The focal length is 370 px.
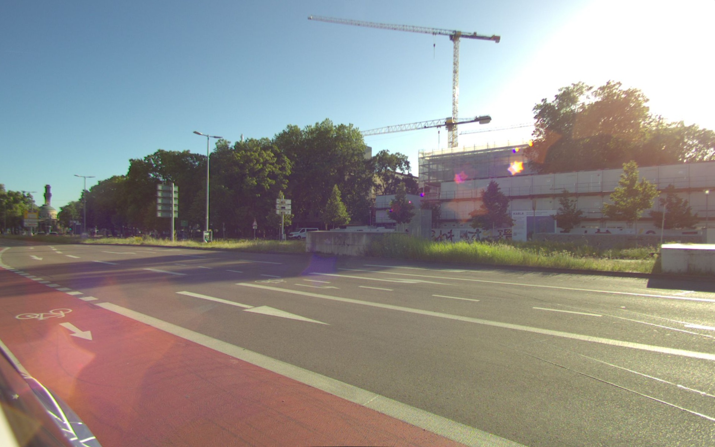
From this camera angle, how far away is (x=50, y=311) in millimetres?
6903

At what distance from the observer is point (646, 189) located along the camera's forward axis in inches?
928

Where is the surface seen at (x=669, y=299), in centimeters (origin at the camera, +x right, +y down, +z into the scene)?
(604, 143, 709)

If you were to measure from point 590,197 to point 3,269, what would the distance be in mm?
49947

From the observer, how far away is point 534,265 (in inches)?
468

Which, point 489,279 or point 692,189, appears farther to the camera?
point 692,189

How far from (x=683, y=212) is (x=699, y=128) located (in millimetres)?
31529

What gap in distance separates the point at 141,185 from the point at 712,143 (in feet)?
328

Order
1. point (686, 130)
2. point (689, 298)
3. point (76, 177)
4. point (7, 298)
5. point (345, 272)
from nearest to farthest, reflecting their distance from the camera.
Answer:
point (689, 298), point (7, 298), point (345, 272), point (76, 177), point (686, 130)

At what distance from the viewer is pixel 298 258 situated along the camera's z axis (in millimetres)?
17803

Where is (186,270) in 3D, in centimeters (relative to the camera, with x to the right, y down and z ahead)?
(-599, 170, 1345)

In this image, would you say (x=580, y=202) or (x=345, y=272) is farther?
(x=580, y=202)

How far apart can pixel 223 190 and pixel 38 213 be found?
130 feet

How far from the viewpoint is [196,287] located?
954 cm

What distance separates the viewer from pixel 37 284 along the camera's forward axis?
10.4 meters

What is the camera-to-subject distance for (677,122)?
5465 cm

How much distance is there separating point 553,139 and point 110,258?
56507 mm

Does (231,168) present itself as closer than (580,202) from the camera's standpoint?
No

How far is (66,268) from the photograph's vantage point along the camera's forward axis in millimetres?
14696

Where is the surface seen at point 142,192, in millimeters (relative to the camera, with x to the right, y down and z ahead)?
(-44411, -6049, 78863)

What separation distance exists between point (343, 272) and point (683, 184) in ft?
140

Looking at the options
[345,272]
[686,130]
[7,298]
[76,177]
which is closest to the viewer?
[7,298]

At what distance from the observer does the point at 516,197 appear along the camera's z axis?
47.7 m
